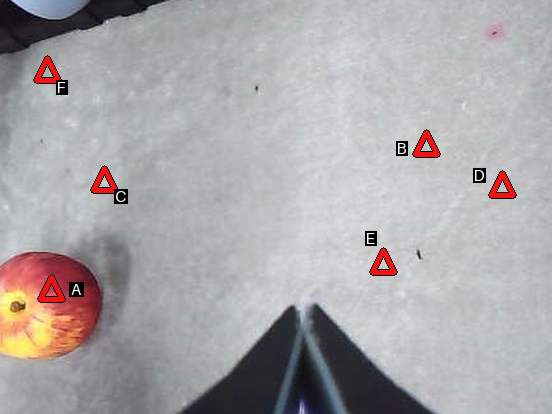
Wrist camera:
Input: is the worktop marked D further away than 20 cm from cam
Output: yes
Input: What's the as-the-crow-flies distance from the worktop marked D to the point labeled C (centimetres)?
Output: My estimate is 30.0 cm.
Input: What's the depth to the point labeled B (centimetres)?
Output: Close to 33.3 cm.
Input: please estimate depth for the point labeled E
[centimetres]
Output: Roughly 33.5 cm.
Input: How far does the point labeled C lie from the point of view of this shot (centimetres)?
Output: About 46.3 cm from the camera.
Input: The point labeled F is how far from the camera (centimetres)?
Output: It's about 52.4 cm away.
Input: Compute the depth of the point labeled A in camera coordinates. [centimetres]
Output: Depth: 39.2 cm.
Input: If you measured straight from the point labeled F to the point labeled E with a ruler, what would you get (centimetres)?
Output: Straight line: 35.8 cm.
